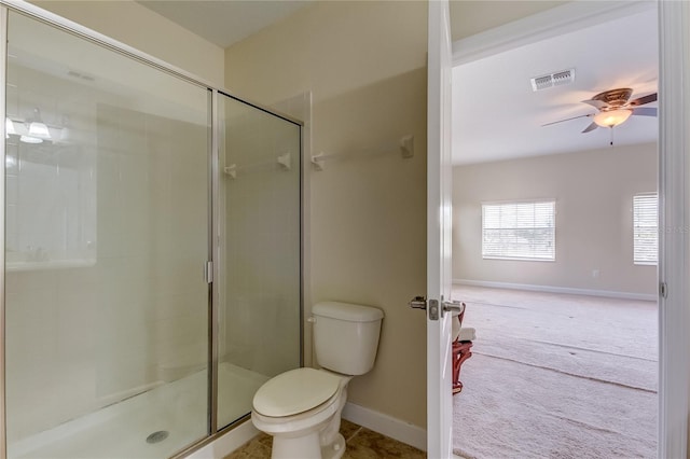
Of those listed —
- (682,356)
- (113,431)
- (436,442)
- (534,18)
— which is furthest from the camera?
(113,431)

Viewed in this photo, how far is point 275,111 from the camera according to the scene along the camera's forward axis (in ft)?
6.67

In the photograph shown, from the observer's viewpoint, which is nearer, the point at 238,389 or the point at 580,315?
the point at 238,389

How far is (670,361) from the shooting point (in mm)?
1128

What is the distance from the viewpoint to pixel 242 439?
169 centimetres

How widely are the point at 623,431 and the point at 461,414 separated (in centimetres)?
88

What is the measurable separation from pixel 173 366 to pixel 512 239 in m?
6.03

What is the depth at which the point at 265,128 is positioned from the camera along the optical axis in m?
2.09

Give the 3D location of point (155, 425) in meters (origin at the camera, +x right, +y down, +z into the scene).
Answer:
(-1.04, 1.07, 1.71)

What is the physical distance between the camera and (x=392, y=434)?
5.62ft

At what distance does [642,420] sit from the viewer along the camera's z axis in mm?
1878

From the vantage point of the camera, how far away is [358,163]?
6.08ft

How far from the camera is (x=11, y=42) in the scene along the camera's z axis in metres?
1.24

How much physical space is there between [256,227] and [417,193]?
111 cm

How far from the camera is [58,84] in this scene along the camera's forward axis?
5.32 ft

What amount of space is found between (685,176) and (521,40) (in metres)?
0.83

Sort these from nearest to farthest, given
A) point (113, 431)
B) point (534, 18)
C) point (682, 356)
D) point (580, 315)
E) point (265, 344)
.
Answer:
point (682, 356), point (534, 18), point (113, 431), point (265, 344), point (580, 315)

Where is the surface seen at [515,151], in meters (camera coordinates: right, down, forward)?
(2.96, -1.35, 5.40)

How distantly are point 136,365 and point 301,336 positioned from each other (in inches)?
39.4

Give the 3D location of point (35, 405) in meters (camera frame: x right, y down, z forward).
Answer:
(-1.57, 0.89, 1.58)

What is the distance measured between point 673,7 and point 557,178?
510 cm

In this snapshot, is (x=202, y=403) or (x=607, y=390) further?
(x=607, y=390)

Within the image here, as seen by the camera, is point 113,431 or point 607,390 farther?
point 607,390
